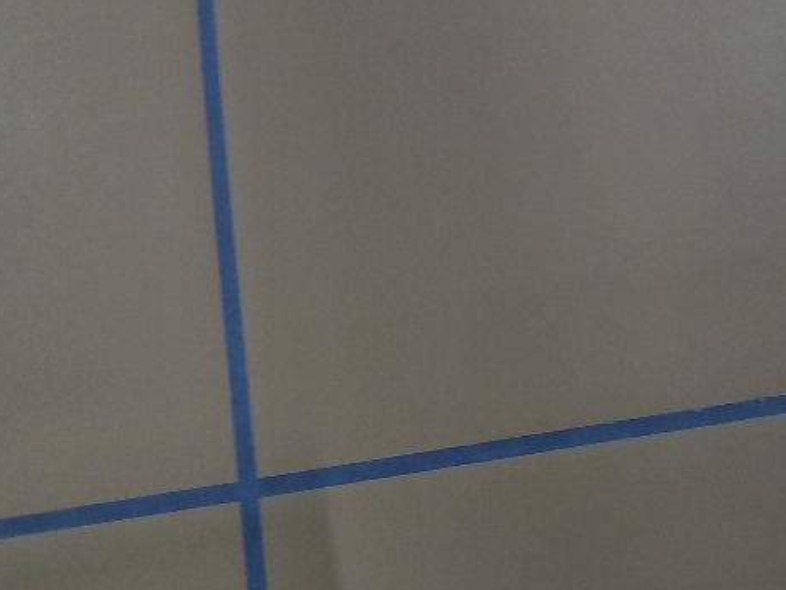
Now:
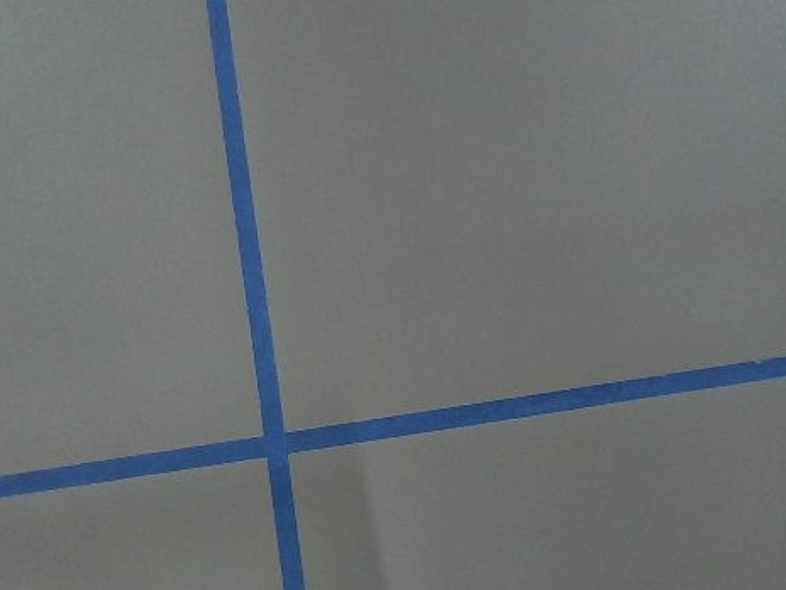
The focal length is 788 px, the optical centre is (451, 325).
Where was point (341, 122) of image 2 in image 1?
[315, 193]
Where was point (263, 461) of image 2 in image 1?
[236, 505]
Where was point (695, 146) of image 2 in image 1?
[638, 213]
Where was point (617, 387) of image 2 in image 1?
[567, 436]
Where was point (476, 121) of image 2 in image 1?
[438, 191]
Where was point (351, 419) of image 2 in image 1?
[318, 465]
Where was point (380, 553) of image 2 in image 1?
out of view
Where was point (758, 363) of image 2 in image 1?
[699, 413]
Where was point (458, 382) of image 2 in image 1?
[418, 430]
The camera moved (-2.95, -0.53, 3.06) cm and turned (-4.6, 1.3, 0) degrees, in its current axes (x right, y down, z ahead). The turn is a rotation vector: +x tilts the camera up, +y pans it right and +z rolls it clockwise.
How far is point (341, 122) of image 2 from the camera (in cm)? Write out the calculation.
Same point in image 1: (315, 193)
Lens distortion: small
Without the rotation = (315, 193) rotated by (4.6, -1.3, 0) degrees = (294, 126)
Parallax in x = 294 − 341 = -47 px
Pixels from centre = 294 − 451 = -157 px
Depth = (focal length × move right − pixels from centre × move ahead) ÷ parallax = (788 × (-2.95) − (-157) × 3.06) ÷ (-47) = (-2324.6 − (-480.42)) ÷ (-47) = -1844.18 ÷ (-47) = 39.2 cm
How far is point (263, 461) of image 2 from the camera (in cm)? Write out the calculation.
Same point in image 1: (236, 505)
Lens distortion: small
Without the rotation = (236, 505) rotated by (4.6, -1.3, 0) degrees = (220, 440)
Parallax in x = 220 − 263 = -43 px
Pixels from centre = 220 − 451 = -231 px
Depth = (focal length × move right − pixels from centre × move ahead) ÷ parallax = (788 × (-2.95) − (-231) × 3.06) ÷ (-43) = (-2324.6 − (-706.86)) ÷ (-43) = -1617.74 ÷ (-43) = 37.6 cm
